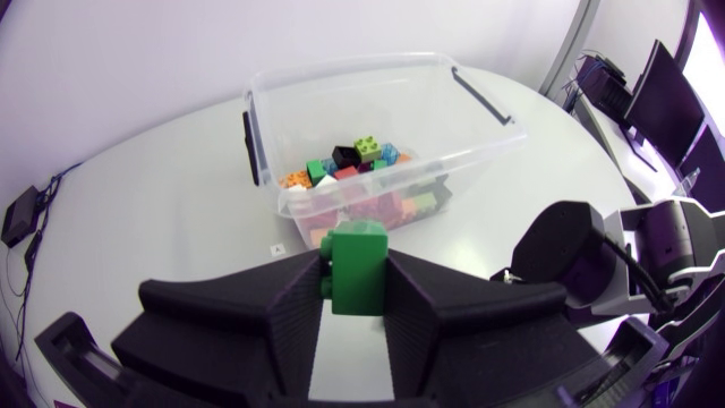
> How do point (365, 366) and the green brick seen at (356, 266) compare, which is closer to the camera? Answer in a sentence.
Comparing point (365, 366) with the green brick seen at (356, 266), the nearer to the camera is the green brick seen at (356, 266).
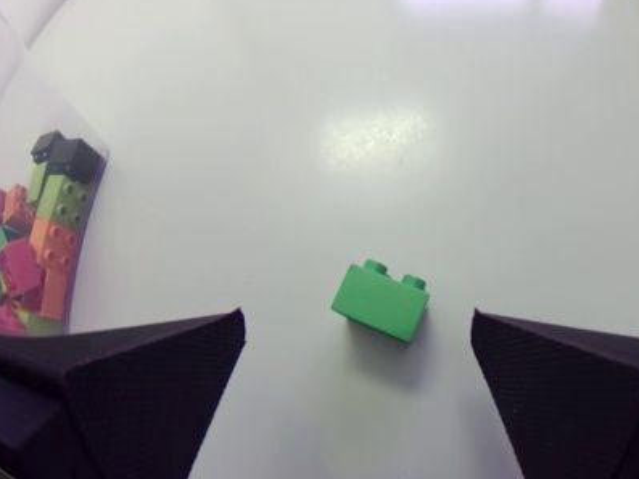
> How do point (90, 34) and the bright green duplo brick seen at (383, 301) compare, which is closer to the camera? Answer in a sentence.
Comparing point (90, 34) with the bright green duplo brick seen at (383, 301), the nearer to the camera is the bright green duplo brick seen at (383, 301).
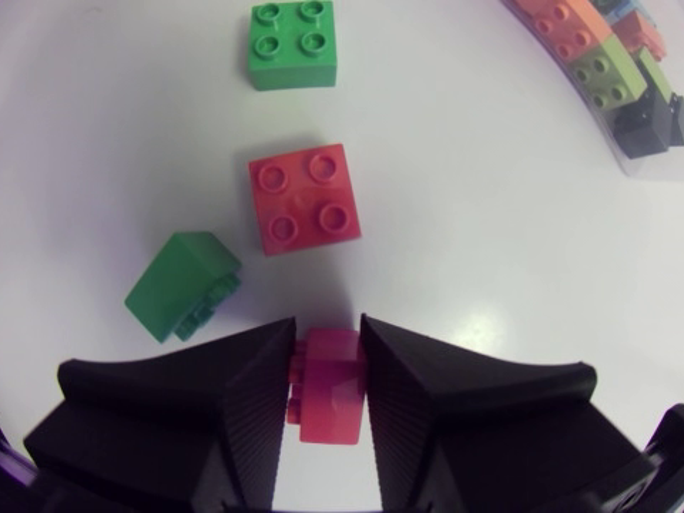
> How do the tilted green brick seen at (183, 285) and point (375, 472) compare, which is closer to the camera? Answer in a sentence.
Comparing the tilted green brick seen at (183, 285) with point (375, 472), the nearer to the camera is the tilted green brick seen at (183, 285).
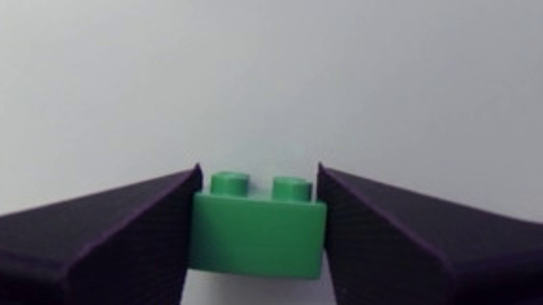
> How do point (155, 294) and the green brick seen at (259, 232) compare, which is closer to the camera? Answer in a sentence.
Comparing point (155, 294) with the green brick seen at (259, 232), the nearer to the camera is point (155, 294).
